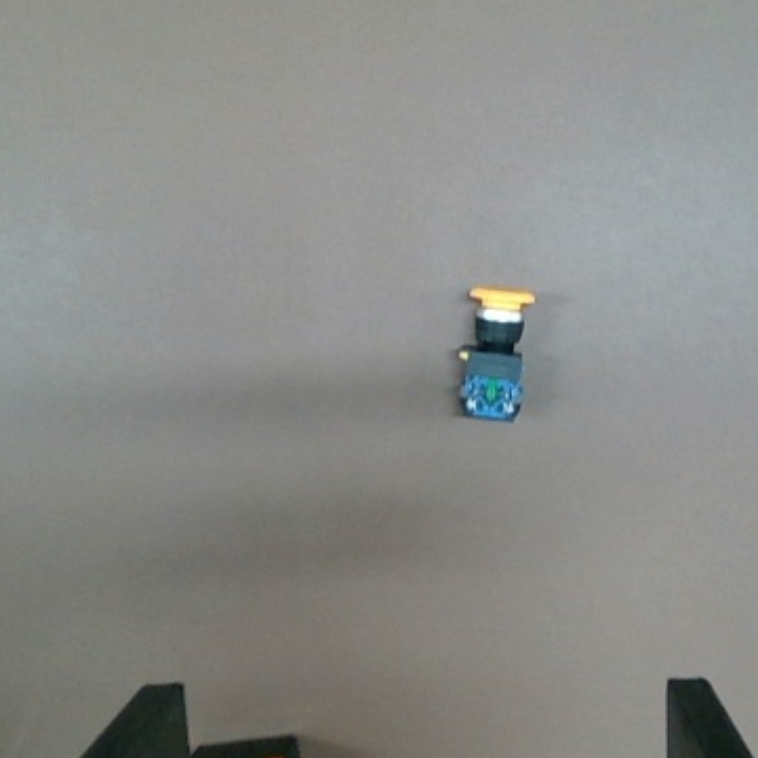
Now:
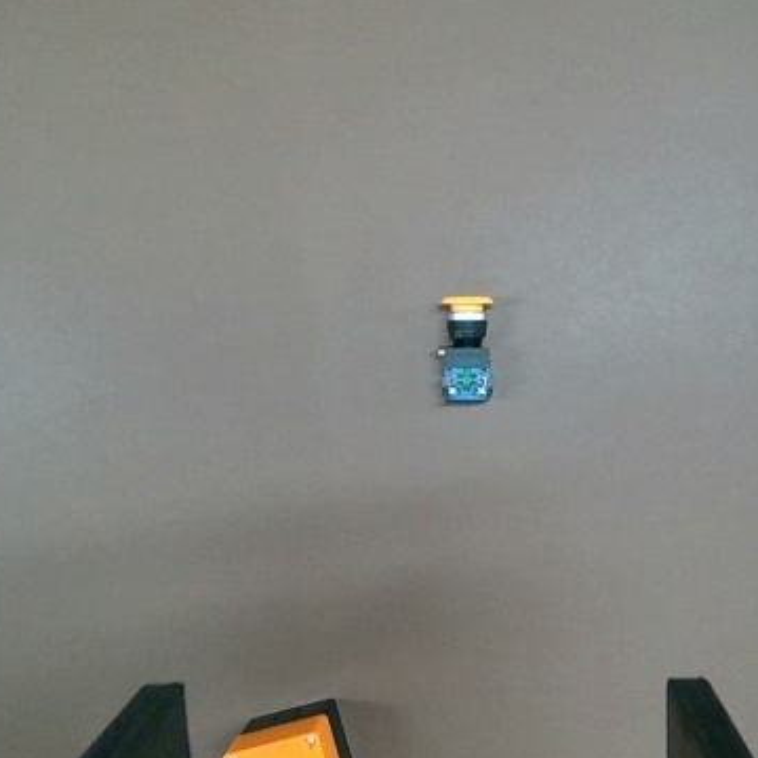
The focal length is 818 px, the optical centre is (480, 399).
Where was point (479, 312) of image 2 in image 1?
[515, 312]
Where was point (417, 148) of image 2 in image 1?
[462, 95]
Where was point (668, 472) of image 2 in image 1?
[718, 526]
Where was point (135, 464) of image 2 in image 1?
[86, 441]
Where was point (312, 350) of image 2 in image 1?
[308, 331]
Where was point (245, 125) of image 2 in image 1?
[251, 41]
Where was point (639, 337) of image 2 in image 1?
[705, 362]
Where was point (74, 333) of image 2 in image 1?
[24, 277]
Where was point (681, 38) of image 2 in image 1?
out of view
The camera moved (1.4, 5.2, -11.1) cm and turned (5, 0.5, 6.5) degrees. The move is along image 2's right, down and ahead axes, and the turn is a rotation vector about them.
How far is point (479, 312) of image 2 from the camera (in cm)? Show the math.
Match in image 1: (515, 312)
Lens distortion: small
Corrected for the turn = (515, 312) rotated by (-5, -0.5, -6.5) degrees = (502, 381)
Shift in y = 381 − 312 = 69 px
Pixels from centre = 381 − 399 = -18 px
Depth = (focal length × move down − pixels from centre × move ahead) ÷ shift = (818 × 5.2 − (-18) × (-11.1)) ÷ 69 = (4253.6 − 199.8) ÷ 69 = 4053.8 ÷ 69 = 58.8 cm
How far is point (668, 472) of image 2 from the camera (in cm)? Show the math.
Match in image 1: (718, 526)
Lens distortion: small
Corrected for the turn = (718, 526) rotated by (-5, -0.5, -6.5) degrees = (731, 572)
Shift in y = 572 − 472 = 100 px
Pixels from centre = 572 − 399 = 173 px
Depth = (focal length × move down − pixels from centre × move ahead) ÷ shift = (818 × 5.2 − 173 × (-11.1)) ÷ 100 = (4253.6 − (-1920.3)) ÷ 100 = 6173.9 ÷ 100 = 61.7 cm
